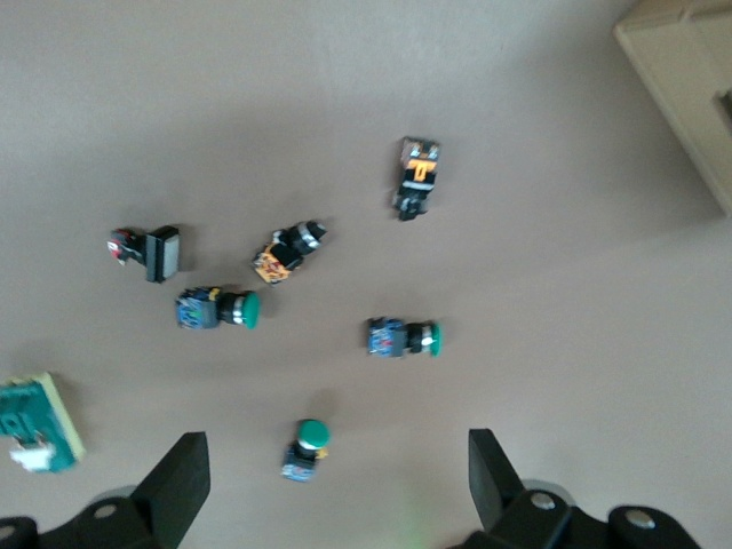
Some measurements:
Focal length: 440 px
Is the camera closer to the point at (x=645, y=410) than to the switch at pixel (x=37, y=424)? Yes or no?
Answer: No.
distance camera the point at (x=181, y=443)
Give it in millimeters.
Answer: 142 mm.
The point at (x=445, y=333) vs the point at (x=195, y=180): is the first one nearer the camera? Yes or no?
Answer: No.
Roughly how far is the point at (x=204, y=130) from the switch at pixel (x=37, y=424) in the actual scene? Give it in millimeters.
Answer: 370 mm.
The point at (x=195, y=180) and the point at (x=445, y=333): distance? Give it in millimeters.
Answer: 311 mm.
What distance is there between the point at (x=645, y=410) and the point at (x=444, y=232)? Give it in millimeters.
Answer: 376 mm.
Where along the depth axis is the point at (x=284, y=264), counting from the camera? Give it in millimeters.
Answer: 436 mm.
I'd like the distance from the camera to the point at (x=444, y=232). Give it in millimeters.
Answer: 459 mm.
